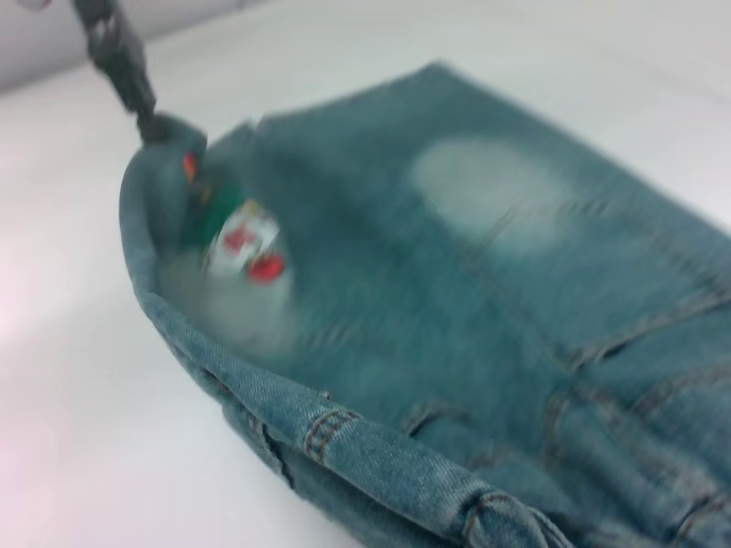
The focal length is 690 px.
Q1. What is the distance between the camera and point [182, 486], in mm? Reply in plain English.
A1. I'd estimate 413 mm.

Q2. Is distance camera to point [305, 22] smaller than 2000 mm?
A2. yes

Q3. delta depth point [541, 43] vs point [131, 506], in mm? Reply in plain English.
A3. It's 352 mm farther away.

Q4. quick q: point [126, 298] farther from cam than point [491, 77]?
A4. no

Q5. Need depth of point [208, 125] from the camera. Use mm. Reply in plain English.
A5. I'd say 763 mm.

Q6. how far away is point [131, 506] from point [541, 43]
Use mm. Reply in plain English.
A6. Straight line: 617 mm.

